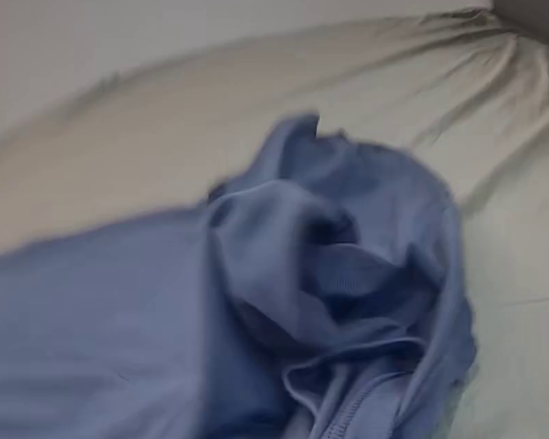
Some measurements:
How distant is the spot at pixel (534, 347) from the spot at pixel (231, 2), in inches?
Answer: 49.8 inches
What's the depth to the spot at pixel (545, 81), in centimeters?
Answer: 50.5 centimeters
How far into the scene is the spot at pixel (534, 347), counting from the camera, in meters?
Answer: 0.183 meters
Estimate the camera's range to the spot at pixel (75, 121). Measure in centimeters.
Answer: 101.9 centimeters
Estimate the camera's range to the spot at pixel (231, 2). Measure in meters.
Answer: 1.147 meters
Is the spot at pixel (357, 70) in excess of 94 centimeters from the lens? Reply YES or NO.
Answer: NO
